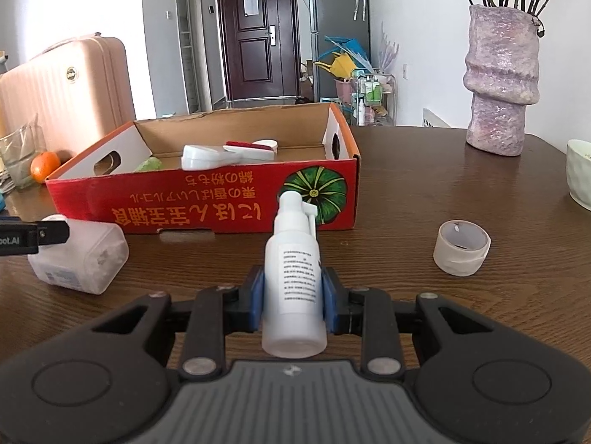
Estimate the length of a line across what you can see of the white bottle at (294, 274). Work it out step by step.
Actual span ≈ 2.3 cm
Edge pixels: (265, 274), (321, 274)
Span in pixels = 321 - 265 = 56 px
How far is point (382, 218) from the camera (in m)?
0.301
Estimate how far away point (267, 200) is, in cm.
26.9
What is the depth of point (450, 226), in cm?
23.9
